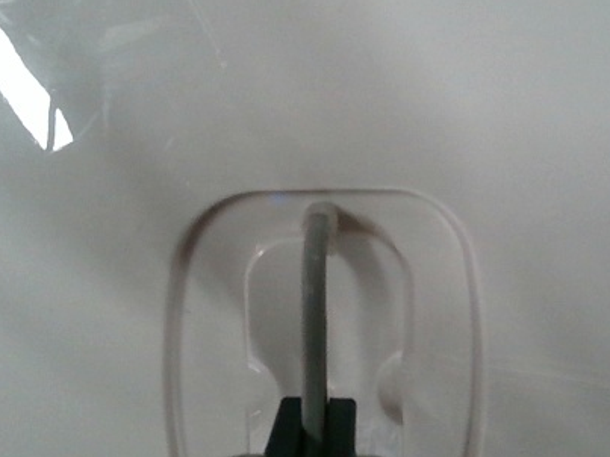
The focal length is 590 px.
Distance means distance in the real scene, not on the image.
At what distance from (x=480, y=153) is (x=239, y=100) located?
0.069 m

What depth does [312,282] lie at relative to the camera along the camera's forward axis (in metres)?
0.158

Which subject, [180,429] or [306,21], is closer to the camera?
[306,21]

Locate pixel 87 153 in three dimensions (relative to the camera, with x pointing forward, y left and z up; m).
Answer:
(0.167, 0.060, 0.021)

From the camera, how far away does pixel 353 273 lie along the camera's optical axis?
175 mm

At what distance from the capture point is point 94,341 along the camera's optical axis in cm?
17.5

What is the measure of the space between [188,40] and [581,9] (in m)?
0.109

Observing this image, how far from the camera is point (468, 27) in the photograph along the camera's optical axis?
15.8cm

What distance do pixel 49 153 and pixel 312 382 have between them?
9.5 cm

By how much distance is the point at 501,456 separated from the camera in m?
0.178

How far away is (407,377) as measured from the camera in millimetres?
177

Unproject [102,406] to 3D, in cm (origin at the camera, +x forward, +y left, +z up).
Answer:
(17.7, 5.9, -5.2)

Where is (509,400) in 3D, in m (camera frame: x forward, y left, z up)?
(0.175, -0.063, -0.053)

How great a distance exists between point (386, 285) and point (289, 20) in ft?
0.263

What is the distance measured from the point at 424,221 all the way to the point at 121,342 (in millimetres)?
95

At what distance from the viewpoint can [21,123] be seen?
6.54 inches

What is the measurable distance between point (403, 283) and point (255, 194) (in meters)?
0.051

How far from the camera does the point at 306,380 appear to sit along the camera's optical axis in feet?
0.486

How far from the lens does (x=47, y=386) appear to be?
0.580 ft
